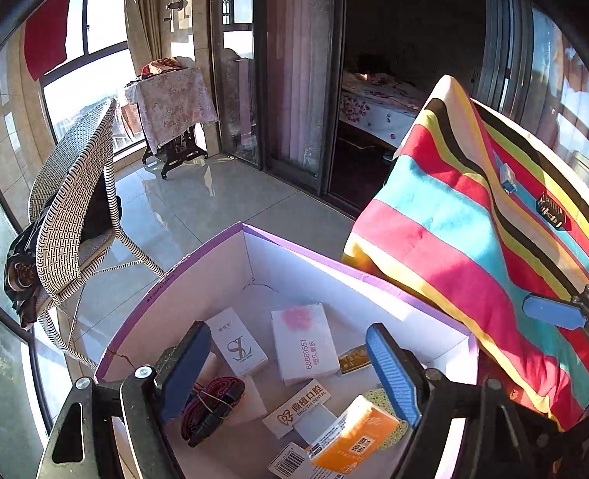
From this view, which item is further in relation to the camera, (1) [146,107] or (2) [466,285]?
(1) [146,107]

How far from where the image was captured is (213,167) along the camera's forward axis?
1.549 meters

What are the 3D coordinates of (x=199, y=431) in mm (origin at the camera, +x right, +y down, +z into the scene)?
(-93, 186, 162)

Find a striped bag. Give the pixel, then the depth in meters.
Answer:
[477,240], 0.168 meters

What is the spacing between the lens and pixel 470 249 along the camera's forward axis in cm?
16.9

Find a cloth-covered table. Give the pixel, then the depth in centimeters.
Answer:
[172, 105], 115.0 centimeters

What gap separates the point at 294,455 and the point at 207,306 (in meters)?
0.201

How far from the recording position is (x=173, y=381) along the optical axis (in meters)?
0.064

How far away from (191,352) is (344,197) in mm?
1233

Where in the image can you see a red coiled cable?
(211,402)

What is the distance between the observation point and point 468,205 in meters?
0.182

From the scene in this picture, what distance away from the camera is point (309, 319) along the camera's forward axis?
0.270 m

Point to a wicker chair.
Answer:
(72, 209)

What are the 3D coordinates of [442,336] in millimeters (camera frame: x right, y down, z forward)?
(161, 101, 205)

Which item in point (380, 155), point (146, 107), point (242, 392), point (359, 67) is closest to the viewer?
point (242, 392)

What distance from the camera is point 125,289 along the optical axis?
33.38 inches

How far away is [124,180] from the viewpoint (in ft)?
4.975

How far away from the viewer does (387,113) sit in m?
1.380

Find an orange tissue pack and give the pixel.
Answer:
(355, 433)

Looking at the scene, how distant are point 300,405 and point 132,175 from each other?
79.62 inches

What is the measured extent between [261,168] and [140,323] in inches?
52.99
